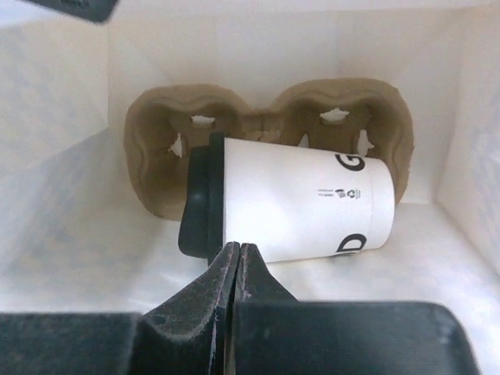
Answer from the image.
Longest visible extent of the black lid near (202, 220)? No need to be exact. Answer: close to 7 cm
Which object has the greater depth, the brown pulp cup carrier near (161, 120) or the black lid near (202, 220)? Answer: I think the brown pulp cup carrier.
